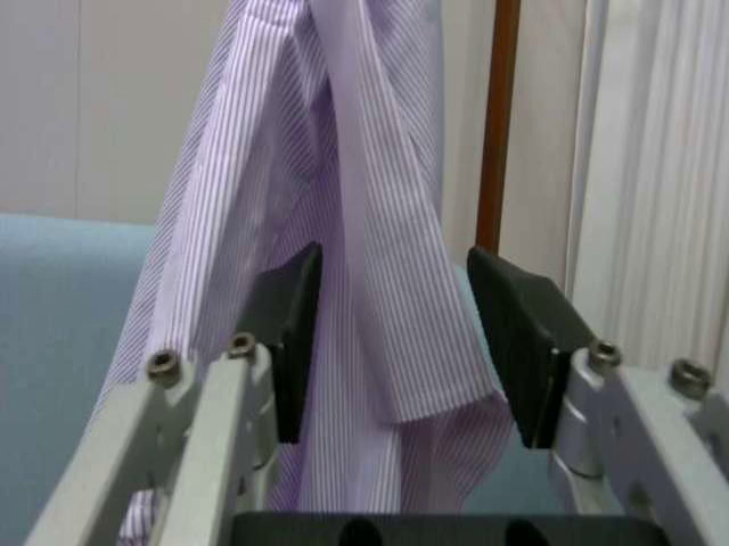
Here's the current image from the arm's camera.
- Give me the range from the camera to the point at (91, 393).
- Approximately 41.6 cm
